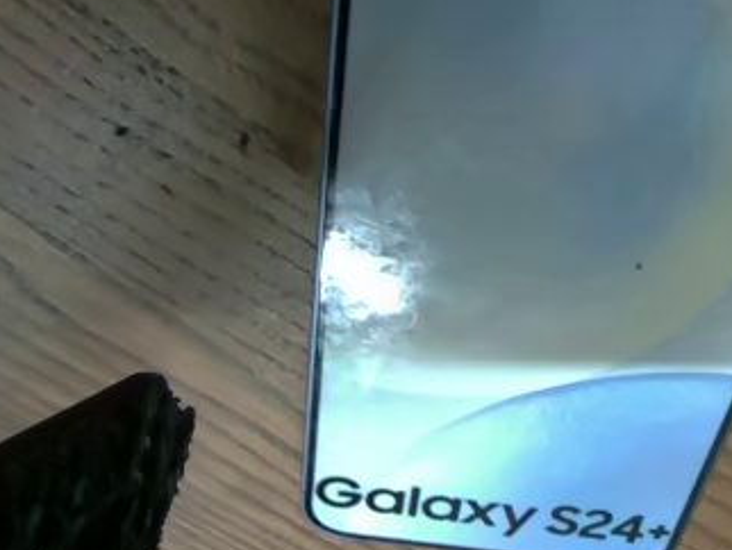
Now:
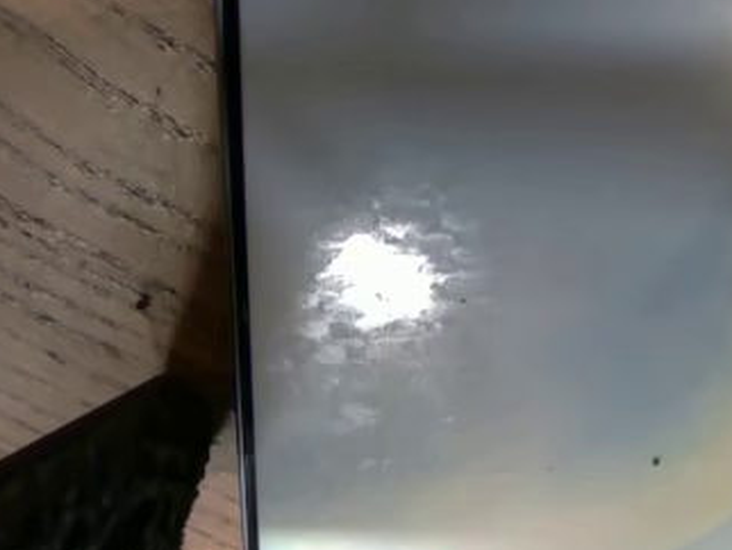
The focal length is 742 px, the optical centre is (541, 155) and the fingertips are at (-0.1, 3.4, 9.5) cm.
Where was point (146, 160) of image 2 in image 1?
[260, 21]
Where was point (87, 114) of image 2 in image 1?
out of view
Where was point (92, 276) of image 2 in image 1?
[206, 118]
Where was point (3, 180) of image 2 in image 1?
[147, 35]
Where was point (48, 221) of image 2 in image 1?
[178, 70]
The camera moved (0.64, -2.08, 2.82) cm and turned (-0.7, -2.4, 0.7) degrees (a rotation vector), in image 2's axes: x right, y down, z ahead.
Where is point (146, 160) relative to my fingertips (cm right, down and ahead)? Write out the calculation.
Same point in image 1: (260, 21)
Lens distortion: small
With the camera's turn undone = (260, 21) rotated by (0.7, 2.4, -0.7) degrees = (293, 17)
Parallax in x = 293 − 146 = 147 px
Pixels from centre = 293 − 541 = -248 px
Depth = (focal length × move right − pixels from centre × move ahead) ÷ parallax = (742 × 0.64 − (-248) × 2.82) ÷ 147 = (474.88 − (-699.36)) ÷ 147 = 1174.24 ÷ 147 = 8.0 cm
Right of the camera = (x − centre x) × depth ÷ focal length = (146 − 541) × 8.0 ÷ 742 = -4.3 cm
Down from the camera = (y − centre y) × depth ÷ focal length = (160 − 155) × 8.0 ÷ 742 = 0.1 cm
Offset = (right, down, depth) − fingertips = (-4.3, 0.1, 8.0) − (-0.1, 3.4, 9.5) = (-4.2, -3.3, -1.5) cm
Would closing now pinch that exact spot? no
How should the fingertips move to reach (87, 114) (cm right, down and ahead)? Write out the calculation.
Same point in image 1: out of view, so can't triangulate
Depth ≈ 7.7 cm
Right of the camera = (x − centre x) × depth ÷ focal length = (87 − 541) × 7.7 ÷ 742 = -4.7 cm
Down from the camera = (y − centre y) × depth ÷ focal length = (114 − 155) × 7.7 ÷ 742 = -0.4 cm
Offset = (right, down, depth) − fingertips = (-4.7, -0.4, 7.7) − (-0.1, 3.4, 9.5) = (-4.6, -3.8, -1.8) cm
Would closing now pinch that exact spot? no
